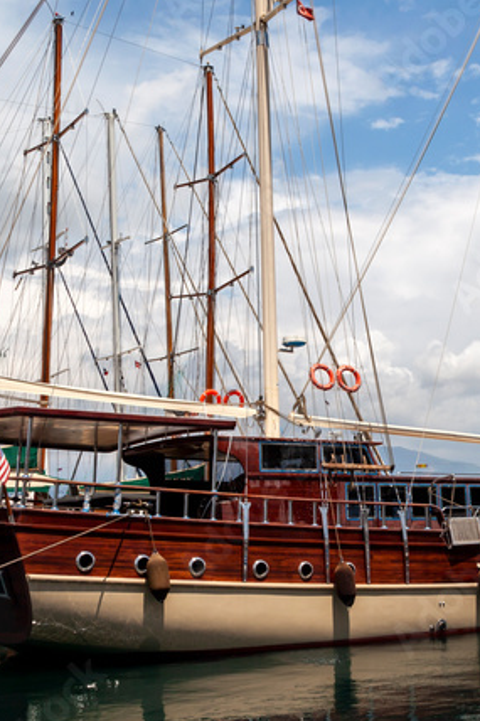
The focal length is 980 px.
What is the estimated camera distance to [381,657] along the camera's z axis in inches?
966

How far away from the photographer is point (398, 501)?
2723cm

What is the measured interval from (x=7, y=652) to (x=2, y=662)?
0.66m

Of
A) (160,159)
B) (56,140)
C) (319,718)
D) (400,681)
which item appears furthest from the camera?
(160,159)

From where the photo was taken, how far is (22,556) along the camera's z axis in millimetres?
22442

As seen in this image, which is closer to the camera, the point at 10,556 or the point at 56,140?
the point at 10,556

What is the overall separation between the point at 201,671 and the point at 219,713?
458 centimetres

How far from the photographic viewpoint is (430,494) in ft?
91.8

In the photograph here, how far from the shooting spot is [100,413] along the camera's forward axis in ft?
76.2

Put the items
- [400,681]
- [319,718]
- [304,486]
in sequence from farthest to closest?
[304,486]
[400,681]
[319,718]

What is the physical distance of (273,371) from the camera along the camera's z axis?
27794 mm

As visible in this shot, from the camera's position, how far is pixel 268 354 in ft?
90.1

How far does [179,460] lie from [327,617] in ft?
18.2

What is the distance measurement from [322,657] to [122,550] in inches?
224

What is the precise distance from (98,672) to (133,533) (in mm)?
3426

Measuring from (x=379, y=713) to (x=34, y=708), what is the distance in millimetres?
7069

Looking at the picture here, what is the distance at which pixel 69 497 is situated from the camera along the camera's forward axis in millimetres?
24493

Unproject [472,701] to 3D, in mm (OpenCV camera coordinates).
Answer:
(4390, 6361, 18628)

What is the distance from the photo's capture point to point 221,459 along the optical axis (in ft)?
83.7

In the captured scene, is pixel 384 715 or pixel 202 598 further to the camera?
pixel 202 598

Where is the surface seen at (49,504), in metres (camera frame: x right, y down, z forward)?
(-4.41, 3.34, 24.22)

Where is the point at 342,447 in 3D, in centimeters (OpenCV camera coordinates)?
(289, 237, 2734)

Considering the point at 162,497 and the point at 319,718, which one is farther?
the point at 162,497
